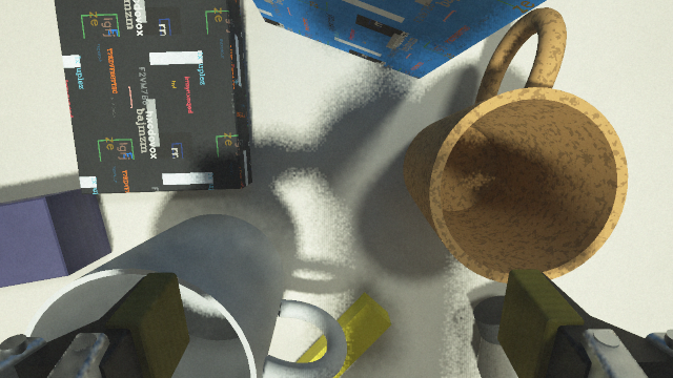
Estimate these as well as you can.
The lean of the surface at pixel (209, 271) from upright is 0°.
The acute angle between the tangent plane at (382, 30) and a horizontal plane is 90°.
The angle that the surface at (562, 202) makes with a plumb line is 5°.
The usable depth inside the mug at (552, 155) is 0.086 metres.
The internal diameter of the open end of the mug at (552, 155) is 0.067 metres.
